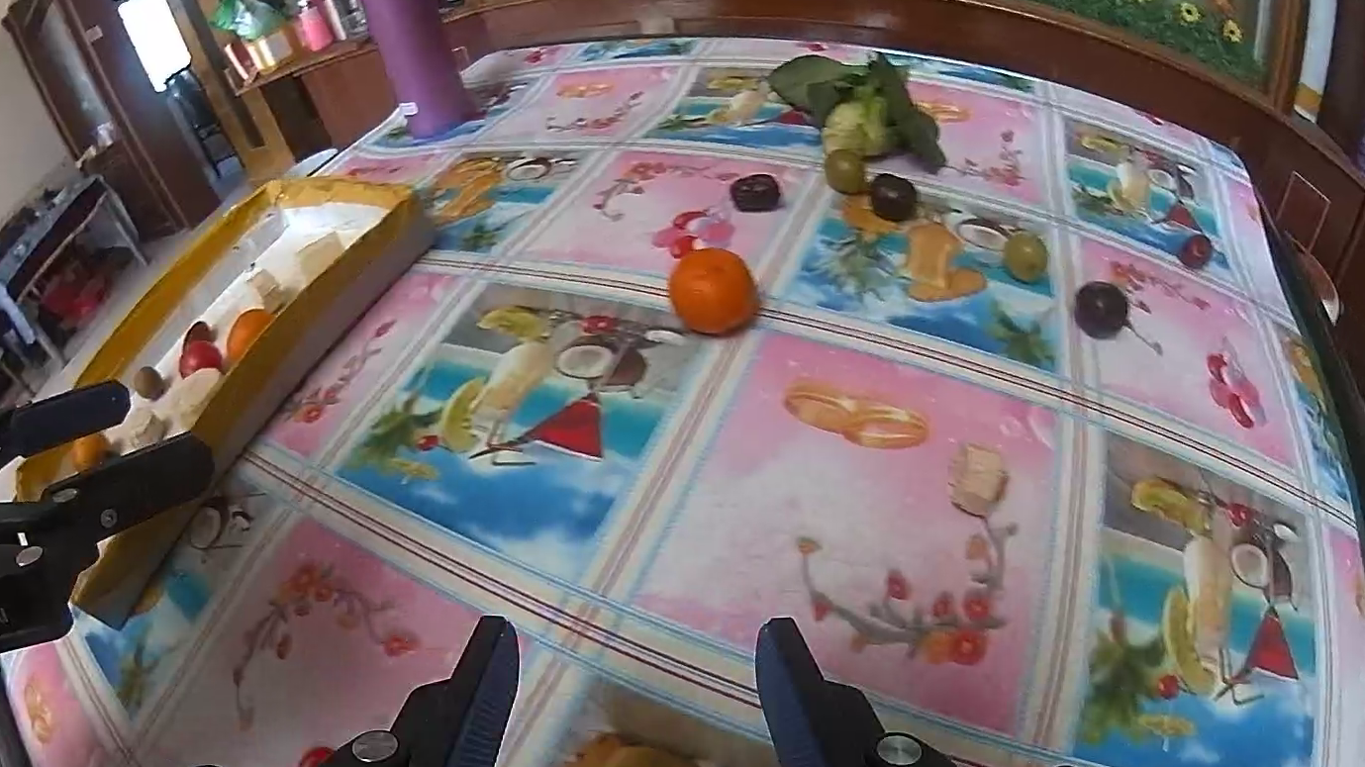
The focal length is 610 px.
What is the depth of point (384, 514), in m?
0.223
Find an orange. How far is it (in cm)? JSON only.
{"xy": [714, 297], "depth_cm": 22.5}
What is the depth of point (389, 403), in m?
0.259
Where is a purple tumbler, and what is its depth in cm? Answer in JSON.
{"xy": [428, 92], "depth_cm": 43.7}
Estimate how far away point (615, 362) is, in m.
0.245
